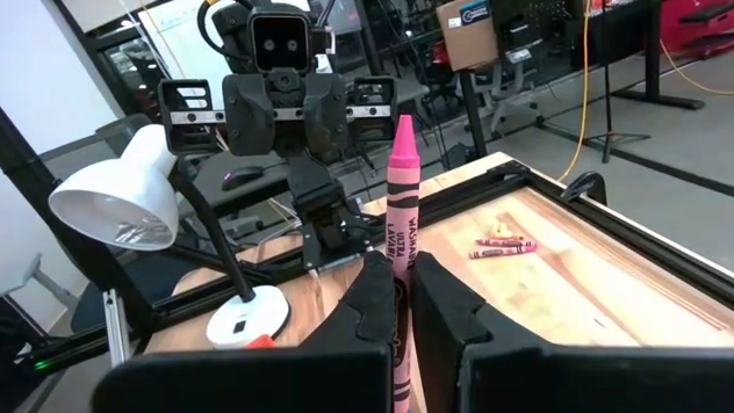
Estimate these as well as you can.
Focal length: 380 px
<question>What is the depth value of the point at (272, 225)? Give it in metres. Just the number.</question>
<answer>3.07</answer>
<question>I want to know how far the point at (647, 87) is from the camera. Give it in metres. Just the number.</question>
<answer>2.86</answer>
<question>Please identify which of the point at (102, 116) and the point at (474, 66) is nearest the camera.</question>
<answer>point at (474, 66)</answer>
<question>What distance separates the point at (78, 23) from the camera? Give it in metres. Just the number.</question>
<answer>2.89</answer>
